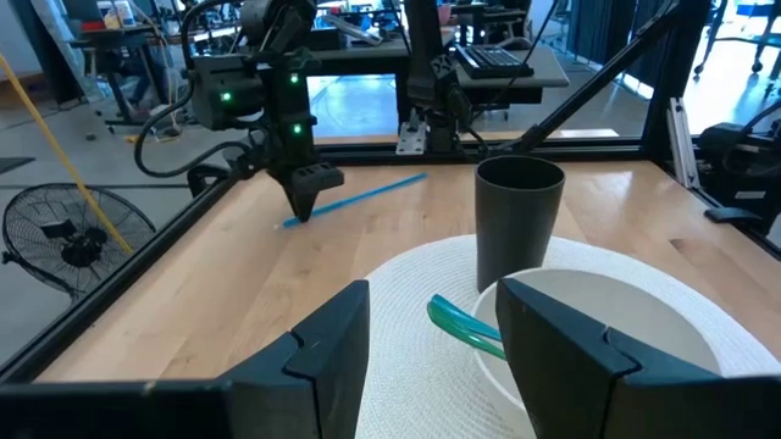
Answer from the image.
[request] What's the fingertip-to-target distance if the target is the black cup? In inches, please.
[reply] 9.5 inches
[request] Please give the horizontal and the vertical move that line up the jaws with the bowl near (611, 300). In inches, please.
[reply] right by 6.4 inches and down by 4.3 inches
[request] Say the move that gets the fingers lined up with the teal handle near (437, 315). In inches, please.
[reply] right by 0.6 inches and down by 3.2 inches
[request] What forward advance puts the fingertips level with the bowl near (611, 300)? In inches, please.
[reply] 6.9 inches
